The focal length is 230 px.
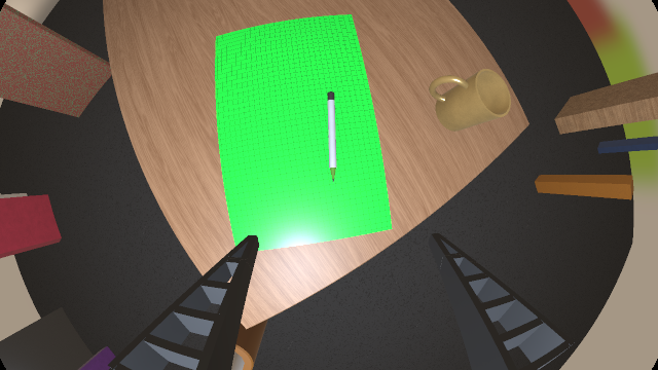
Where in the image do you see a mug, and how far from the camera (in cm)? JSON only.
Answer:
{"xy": [468, 101], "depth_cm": 24.5}

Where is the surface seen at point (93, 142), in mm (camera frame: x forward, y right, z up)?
(1004, -1666, 301)

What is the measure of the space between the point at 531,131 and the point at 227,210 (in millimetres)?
1873

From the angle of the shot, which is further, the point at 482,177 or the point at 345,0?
the point at 482,177

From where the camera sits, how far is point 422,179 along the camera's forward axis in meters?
0.332

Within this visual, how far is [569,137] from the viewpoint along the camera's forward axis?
4.022 feet

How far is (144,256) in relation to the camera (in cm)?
105.6

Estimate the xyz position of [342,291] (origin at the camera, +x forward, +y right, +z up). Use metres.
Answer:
(1.130, 0.073, -0.560)

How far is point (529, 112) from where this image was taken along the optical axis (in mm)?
1184

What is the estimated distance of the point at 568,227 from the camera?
1.248 metres

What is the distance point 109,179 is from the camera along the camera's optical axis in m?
1.025

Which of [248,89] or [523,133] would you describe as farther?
[523,133]

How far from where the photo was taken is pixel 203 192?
313 millimetres

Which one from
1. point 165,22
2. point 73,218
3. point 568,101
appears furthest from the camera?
point 568,101

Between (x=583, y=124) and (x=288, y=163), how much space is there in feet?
6.954

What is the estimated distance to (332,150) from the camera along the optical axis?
1.025 feet

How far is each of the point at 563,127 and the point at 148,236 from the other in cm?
307.9

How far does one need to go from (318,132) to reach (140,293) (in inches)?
64.77

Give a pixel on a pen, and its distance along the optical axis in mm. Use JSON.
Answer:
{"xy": [331, 133], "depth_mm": 312}
